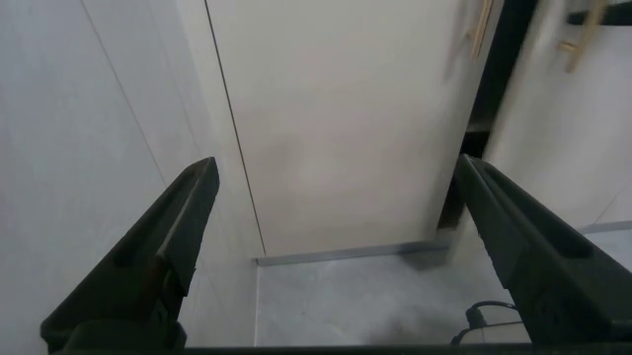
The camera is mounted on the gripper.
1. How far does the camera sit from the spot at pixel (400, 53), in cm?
~43.2 centimetres.
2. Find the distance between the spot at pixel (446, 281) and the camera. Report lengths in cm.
~78.7 centimetres.
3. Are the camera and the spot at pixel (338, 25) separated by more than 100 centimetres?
No.
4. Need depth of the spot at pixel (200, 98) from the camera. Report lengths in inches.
~16.8 inches.
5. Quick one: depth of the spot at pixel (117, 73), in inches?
~8.3 inches.
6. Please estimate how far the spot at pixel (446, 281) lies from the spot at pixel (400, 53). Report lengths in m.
~0.588 metres.
